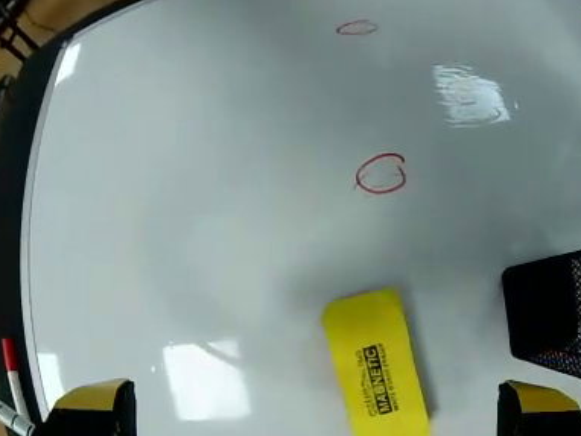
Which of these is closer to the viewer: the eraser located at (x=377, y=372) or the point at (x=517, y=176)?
The eraser located at (x=377, y=372)
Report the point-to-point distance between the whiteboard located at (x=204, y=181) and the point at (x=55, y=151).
202 mm
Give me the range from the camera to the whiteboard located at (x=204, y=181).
242 mm
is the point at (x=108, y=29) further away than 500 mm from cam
Nope
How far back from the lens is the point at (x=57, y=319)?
232 mm
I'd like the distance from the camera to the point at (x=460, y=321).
194 mm
